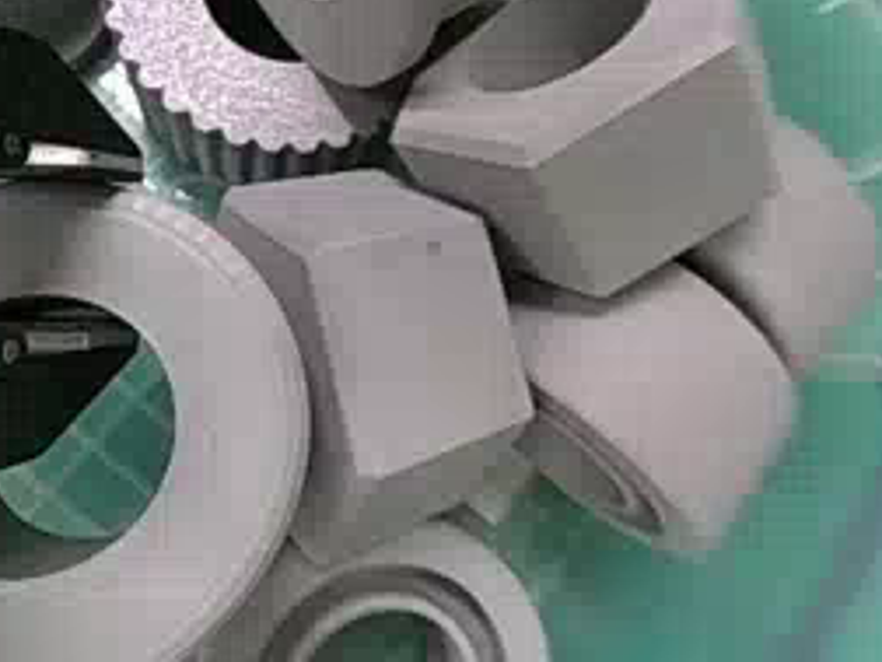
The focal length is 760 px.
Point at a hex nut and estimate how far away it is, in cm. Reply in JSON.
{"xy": [582, 127], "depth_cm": 15.2}
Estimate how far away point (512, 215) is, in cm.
17.3
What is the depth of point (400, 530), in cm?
19.3
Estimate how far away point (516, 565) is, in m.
0.269
